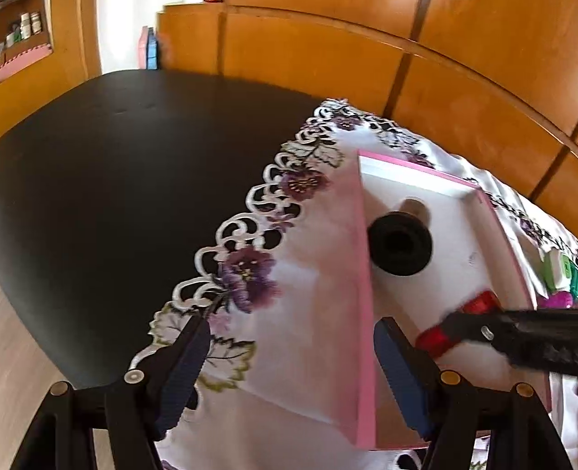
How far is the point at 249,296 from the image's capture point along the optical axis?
0.209m

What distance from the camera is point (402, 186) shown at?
0.325 metres

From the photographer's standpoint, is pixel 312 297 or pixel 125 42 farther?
pixel 125 42

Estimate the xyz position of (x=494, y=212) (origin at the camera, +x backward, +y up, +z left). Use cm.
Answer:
(-28.6, 3.2, -26.1)

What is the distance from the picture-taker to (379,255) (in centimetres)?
23.6

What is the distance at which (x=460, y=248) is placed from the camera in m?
0.272

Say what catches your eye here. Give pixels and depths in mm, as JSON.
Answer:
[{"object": "white cloth", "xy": [293, 337], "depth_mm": 192}, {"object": "black table", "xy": [111, 182], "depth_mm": 279}]

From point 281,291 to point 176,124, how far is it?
312 millimetres

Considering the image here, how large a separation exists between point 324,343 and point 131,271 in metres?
0.167

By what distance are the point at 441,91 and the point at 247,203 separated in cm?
42.6

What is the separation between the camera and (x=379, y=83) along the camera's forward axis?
46.3cm

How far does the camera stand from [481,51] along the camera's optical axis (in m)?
0.327

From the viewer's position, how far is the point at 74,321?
17.1cm

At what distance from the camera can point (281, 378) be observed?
17.0cm

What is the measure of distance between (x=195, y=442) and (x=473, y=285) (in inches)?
11.19

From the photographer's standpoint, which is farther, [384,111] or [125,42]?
[125,42]

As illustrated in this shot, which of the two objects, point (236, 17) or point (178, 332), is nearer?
point (178, 332)

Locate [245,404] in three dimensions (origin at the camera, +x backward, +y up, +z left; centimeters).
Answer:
(-15.5, -10.9, 2.8)
